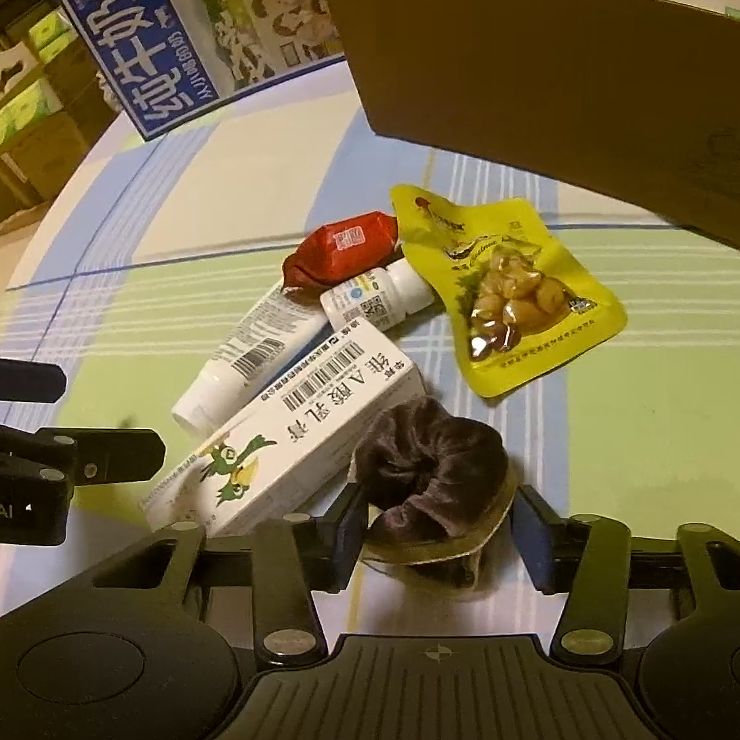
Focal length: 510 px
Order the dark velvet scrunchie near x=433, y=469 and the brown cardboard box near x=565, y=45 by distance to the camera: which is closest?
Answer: dark velvet scrunchie
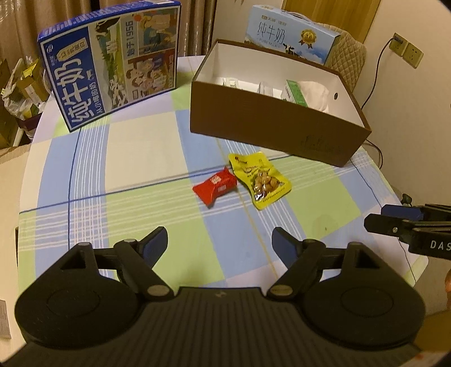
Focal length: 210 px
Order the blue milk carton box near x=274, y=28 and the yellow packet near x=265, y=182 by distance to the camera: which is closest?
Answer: yellow packet
